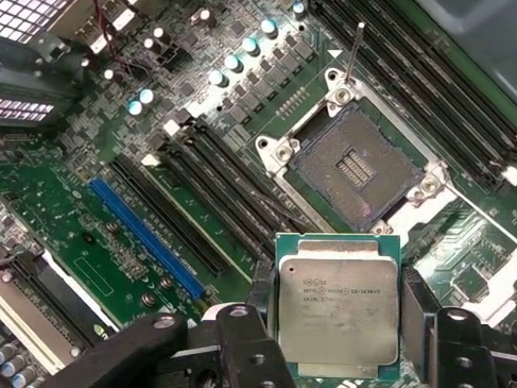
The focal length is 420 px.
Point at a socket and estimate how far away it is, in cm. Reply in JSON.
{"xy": [356, 168], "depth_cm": 24.2}
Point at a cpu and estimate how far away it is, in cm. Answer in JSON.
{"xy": [338, 308], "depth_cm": 15.2}
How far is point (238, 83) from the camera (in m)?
0.25
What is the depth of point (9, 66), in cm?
20.6
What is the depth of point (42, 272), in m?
0.18
